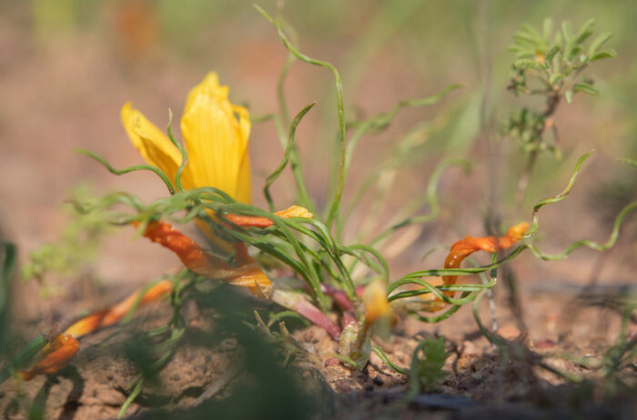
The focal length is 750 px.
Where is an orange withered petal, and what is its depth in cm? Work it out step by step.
Location: (209, 261)
Opposite edges: (146, 229), (270, 286)
Size in pixels = √((270 − 146)² + (286 − 229)²) = 136 px
Physical size ≈ 2.9 cm
Depth = focal length × physical size ÷ size in pixels = 750 × 2.9 ÷ 136 = 16.0 cm
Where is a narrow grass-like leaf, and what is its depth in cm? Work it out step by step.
Location: (285, 155)
Opposite edges: (267, 205), (313, 102)
Size in pixels = √((313 − 267)² + (205 − 102)²) = 113 px
Physical size ≈ 2.4 cm
Depth = focal length × physical size ÷ size in pixels = 750 × 2.4 ÷ 113 = 15.9 cm
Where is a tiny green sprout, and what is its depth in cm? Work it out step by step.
Location: (550, 82)
Opposite edges: (517, 202), (568, 22)
Size in pixels = √((568 − 517)² + (202 − 22)²) = 187 px
Physical size ≈ 4.2 cm
Depth = focal length × physical size ÷ size in pixels = 750 × 4.2 ÷ 187 = 16.8 cm
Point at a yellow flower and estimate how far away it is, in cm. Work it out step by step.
Location: (201, 141)
Opposite edges: (122, 110), (249, 161)
Size in pixels = √((249 − 122)² + (161 − 110)²) = 137 px
Physical size ≈ 3.0 cm
Depth = focal length × physical size ÷ size in pixels = 750 × 3.0 ÷ 137 = 16.4 cm
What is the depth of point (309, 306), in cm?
16.6
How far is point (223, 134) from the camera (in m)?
0.16
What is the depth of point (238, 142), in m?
0.17
